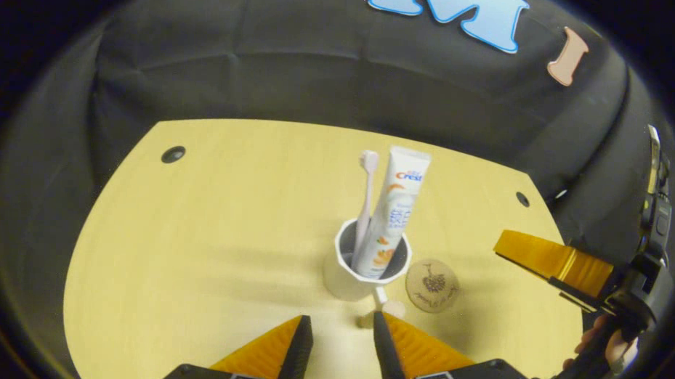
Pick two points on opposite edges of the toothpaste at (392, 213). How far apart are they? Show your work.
Actual span ≈ 3.1 cm
Endpoints: (375, 208), (408, 219)
Apparent span = √((408 − 375)² + (219 − 208)²) = 35 px
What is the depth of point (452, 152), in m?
0.519
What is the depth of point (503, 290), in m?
0.309
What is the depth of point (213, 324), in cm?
22.1
